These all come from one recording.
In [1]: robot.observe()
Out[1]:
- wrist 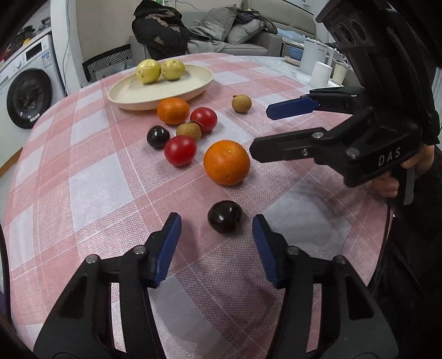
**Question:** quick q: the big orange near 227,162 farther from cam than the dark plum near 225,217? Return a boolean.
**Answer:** true

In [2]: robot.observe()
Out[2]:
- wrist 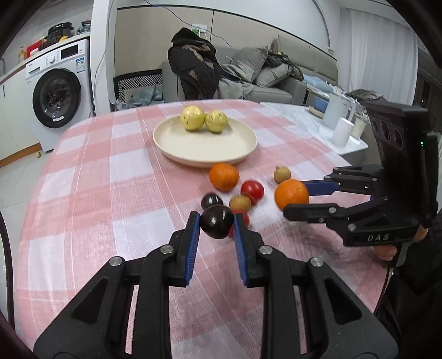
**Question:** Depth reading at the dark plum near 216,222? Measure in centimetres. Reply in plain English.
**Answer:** From where the picture was taken, the dark plum near 216,222 is about 11.3 centimetres away.

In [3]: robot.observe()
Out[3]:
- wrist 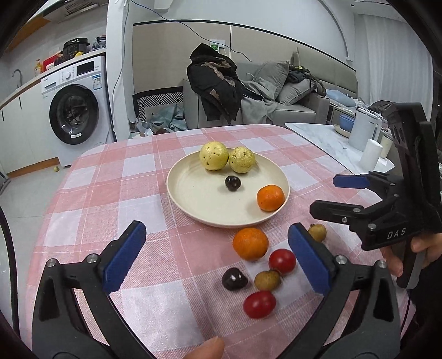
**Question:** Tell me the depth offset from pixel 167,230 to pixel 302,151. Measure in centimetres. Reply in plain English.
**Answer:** From the viewpoint, pixel 302,151 is farther than pixel 167,230 by approximately 21.2 centimetres.

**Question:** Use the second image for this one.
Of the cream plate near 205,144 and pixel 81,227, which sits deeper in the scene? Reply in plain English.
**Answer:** When the cream plate near 205,144 and pixel 81,227 are compared by camera distance, the farther is the cream plate near 205,144.

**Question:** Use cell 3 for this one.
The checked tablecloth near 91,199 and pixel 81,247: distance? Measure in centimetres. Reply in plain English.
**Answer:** Between the checked tablecloth near 91,199 and pixel 81,247, the distance is 10.4 centimetres.

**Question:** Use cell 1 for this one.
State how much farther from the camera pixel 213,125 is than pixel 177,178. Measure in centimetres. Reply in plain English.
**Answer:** The range offset of pixel 213,125 beyond pixel 177,178 is 3.6 centimetres.

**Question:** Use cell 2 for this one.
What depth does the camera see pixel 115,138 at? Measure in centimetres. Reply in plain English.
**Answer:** The camera depth at pixel 115,138 is 32.1 centimetres.

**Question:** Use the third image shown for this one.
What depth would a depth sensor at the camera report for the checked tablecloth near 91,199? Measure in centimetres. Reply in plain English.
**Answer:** The depth of the checked tablecloth near 91,199 is 24.3 centimetres.

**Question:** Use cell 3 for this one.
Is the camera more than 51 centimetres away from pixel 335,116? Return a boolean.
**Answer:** true

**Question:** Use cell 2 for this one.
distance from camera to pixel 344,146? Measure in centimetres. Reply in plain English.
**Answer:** Pixel 344,146 lies at roughly 65.9 centimetres from the camera.

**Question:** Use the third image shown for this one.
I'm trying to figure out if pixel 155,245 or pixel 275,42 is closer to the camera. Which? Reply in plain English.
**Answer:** Comparing how far pixel 155,245 and pixel 275,42 are from the camera, the nearer is pixel 155,245.

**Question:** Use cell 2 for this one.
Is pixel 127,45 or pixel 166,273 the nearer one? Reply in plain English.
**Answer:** Measured from the camera, the closer of pixel 127,45 and pixel 166,273 is pixel 166,273.

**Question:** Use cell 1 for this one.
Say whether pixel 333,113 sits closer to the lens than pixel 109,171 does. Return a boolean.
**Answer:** false

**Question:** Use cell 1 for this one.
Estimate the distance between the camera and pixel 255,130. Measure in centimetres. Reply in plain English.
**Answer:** Pixel 255,130 lies at roughly 20.9 centimetres from the camera.

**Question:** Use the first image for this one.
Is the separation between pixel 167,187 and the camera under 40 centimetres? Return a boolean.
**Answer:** true

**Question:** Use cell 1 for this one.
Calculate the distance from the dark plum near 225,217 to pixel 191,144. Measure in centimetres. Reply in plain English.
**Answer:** The real-world distance between the dark plum near 225,217 and pixel 191,144 is approximately 7.8 centimetres.

